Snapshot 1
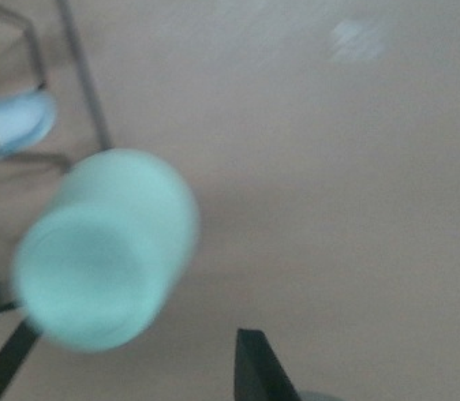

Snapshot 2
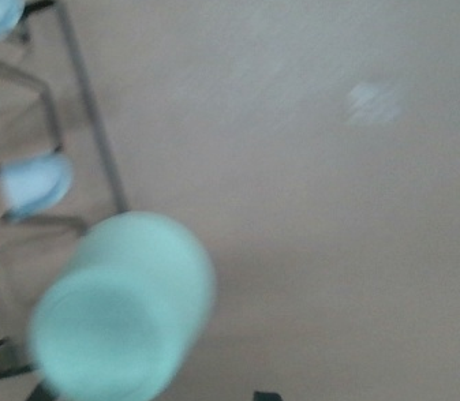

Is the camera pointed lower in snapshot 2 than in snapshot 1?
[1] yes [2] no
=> 2
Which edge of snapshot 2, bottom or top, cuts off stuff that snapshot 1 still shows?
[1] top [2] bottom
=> 2
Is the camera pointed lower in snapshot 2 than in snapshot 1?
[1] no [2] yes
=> 1
